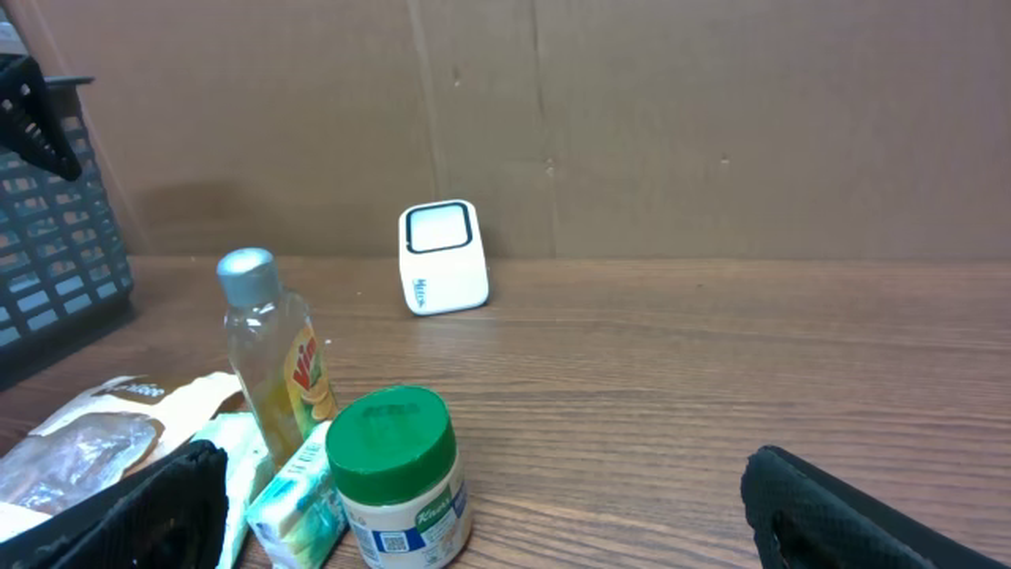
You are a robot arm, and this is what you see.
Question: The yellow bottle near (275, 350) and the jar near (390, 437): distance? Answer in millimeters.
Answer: 97

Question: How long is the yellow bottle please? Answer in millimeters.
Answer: 124

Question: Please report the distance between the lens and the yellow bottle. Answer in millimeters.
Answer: 306

